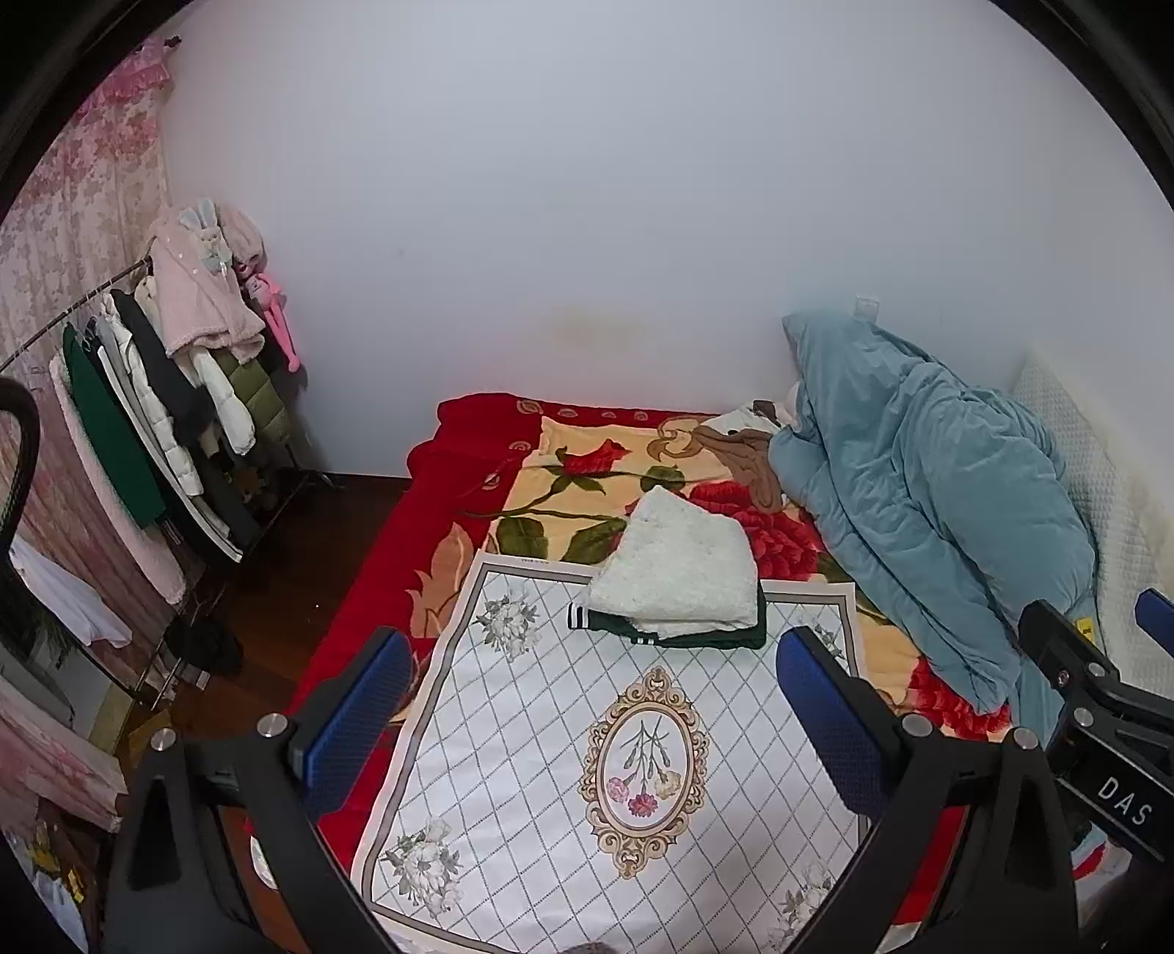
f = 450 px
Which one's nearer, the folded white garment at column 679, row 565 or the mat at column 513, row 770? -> The mat is the nearer one.
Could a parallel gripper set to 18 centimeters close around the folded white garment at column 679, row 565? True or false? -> false
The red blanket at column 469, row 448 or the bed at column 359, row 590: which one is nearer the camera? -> The bed, I think.
